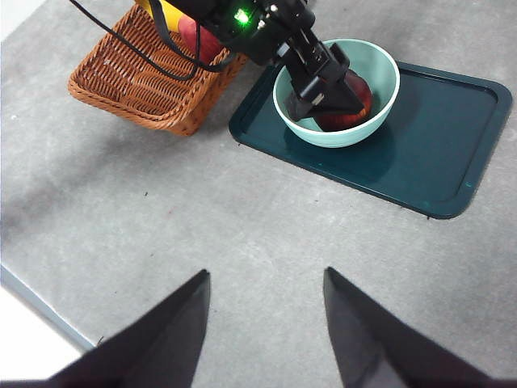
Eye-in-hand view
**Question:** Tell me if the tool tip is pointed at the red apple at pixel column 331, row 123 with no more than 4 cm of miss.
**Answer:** no

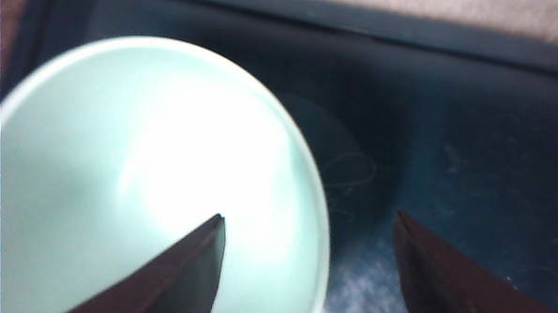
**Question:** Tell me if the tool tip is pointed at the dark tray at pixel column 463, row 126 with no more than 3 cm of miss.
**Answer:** no

